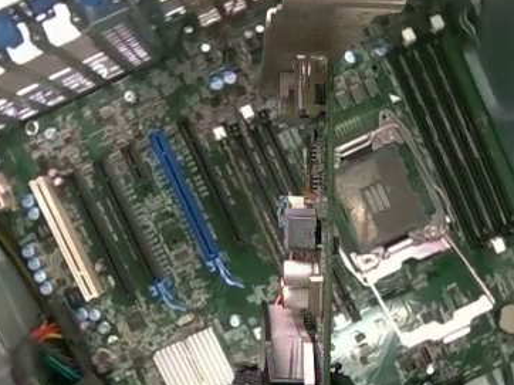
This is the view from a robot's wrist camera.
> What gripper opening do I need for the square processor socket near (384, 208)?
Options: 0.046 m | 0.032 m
0.046 m
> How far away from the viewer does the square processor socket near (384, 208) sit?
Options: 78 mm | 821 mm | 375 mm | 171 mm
375 mm
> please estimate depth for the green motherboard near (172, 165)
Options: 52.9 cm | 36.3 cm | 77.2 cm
36.3 cm
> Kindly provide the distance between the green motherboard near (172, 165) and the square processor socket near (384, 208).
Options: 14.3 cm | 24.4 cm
14.3 cm
